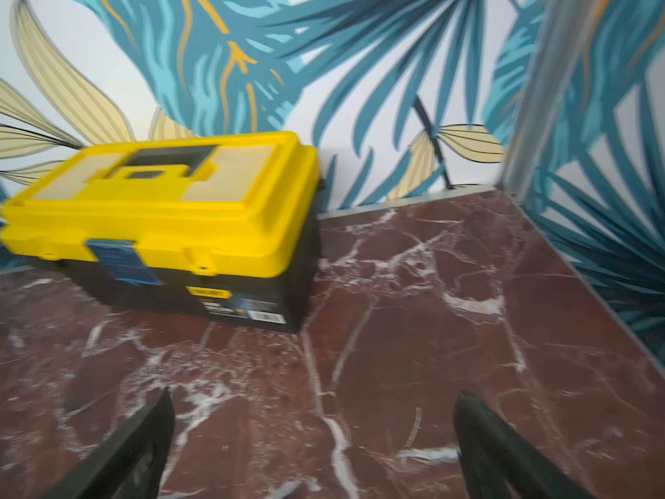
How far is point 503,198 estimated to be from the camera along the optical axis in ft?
1.54

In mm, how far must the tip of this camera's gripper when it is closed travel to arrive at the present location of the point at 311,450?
217

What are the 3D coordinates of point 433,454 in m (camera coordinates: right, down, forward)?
(0.089, 0.170, 0.261)

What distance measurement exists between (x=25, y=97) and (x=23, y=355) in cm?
34.2

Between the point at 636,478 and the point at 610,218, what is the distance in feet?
0.83

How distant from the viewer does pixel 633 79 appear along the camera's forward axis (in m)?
0.32

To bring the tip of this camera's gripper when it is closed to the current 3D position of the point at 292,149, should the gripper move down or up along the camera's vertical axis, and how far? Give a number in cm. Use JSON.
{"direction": "up", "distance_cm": 14.6}

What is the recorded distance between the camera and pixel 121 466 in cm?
6.8

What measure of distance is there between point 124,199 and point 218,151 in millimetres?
106

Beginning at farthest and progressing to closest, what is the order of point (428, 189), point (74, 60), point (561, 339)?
1. point (428, 189)
2. point (74, 60)
3. point (561, 339)

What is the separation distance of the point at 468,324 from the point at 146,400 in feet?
1.26

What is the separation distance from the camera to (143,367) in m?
0.34

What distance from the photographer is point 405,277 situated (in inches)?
15.32

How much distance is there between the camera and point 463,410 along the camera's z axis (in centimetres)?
9.4

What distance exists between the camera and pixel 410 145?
18.27 inches

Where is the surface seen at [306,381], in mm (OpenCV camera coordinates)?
(-30, 136, 312)

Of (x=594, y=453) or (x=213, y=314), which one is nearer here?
(x=594, y=453)

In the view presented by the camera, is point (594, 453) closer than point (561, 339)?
Yes

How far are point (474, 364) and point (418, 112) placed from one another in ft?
1.09

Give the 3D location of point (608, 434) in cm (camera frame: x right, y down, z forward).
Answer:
(23.4, 14.7, 26.0)

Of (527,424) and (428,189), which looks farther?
(428,189)

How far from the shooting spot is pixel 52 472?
0.28 m

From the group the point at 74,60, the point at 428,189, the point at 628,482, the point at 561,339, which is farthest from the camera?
the point at 428,189

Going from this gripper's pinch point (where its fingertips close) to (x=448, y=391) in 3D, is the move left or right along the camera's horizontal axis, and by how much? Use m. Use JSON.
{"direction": "right", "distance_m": 0.122}

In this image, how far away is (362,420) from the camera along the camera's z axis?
0.28m

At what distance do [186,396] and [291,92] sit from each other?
1.283ft

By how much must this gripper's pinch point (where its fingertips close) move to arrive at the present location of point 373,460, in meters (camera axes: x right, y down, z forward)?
(0.043, 0.129, 0.165)
